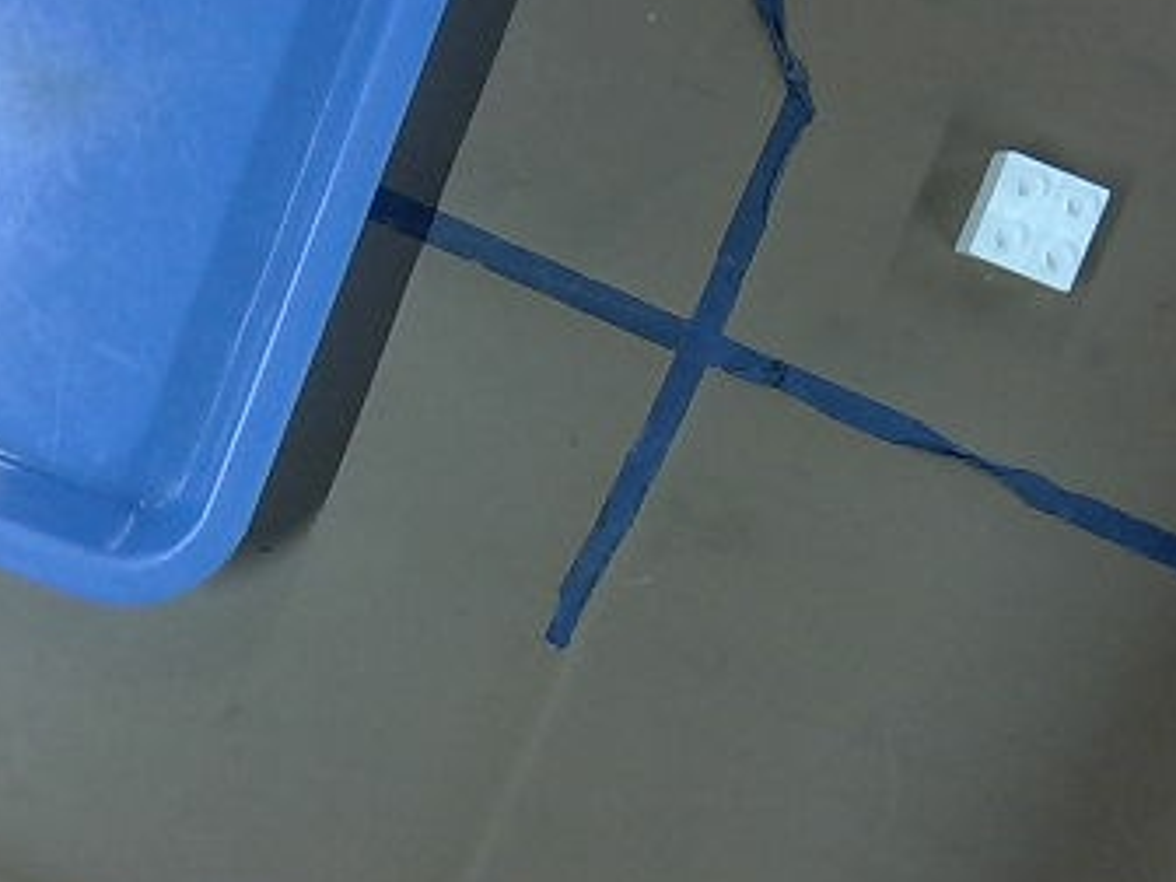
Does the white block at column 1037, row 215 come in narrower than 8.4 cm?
Yes

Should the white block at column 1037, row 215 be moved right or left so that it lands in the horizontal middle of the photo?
Left

